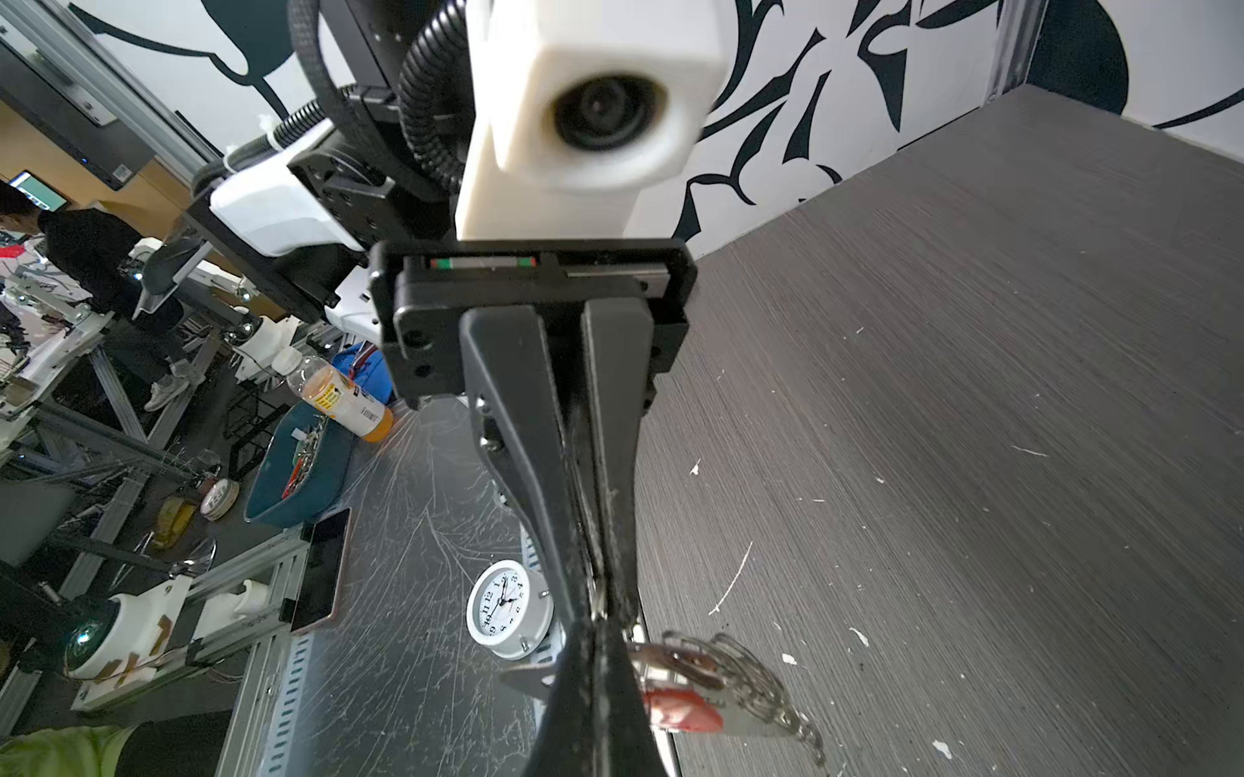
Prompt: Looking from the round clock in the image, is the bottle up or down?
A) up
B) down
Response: A

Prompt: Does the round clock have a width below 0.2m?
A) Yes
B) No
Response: A

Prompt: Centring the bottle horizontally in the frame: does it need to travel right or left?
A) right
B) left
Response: A

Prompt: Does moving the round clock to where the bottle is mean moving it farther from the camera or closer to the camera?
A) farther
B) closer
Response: A

